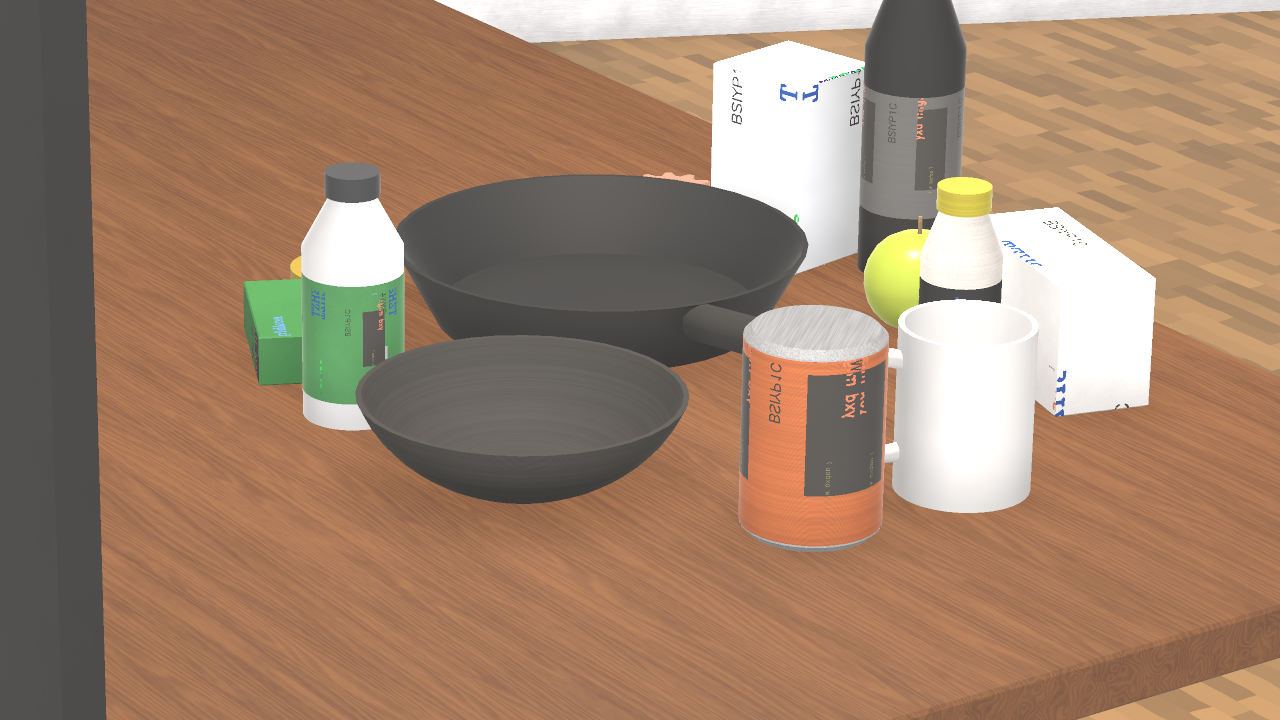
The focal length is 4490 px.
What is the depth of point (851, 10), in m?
5.596
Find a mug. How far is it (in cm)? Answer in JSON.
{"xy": [964, 405], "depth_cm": 231.7}
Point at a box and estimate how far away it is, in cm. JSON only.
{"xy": [1079, 311], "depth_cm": 245.0}
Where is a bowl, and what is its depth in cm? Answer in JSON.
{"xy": [522, 414], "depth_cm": 242.7}
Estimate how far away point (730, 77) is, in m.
2.674
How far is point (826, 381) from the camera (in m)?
2.249
